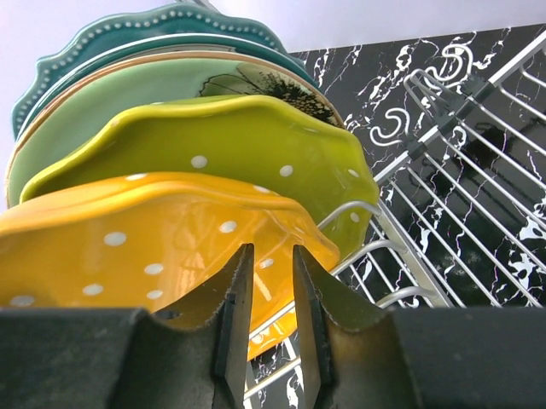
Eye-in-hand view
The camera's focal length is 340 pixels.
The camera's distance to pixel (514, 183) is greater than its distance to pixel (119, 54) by 0.201 metres.
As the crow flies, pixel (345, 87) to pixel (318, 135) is 0.430 metres.
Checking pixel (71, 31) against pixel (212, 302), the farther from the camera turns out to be pixel (71, 31).
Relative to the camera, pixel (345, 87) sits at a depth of 0.544 metres.
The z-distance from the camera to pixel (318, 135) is 0.157 metres.
